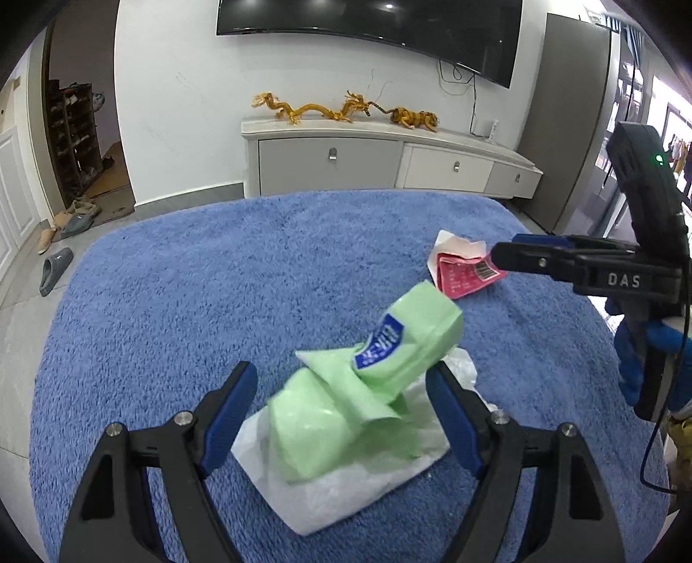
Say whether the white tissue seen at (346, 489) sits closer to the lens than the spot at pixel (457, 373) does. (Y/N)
Y
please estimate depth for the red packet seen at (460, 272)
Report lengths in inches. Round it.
Approx. 8 in
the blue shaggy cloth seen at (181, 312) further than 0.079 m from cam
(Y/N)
Y
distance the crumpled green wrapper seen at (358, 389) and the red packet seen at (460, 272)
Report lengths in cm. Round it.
Approx. 14 cm
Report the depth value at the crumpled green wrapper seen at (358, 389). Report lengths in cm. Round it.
Approx. 10 cm
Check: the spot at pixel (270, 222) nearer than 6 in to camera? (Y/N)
N
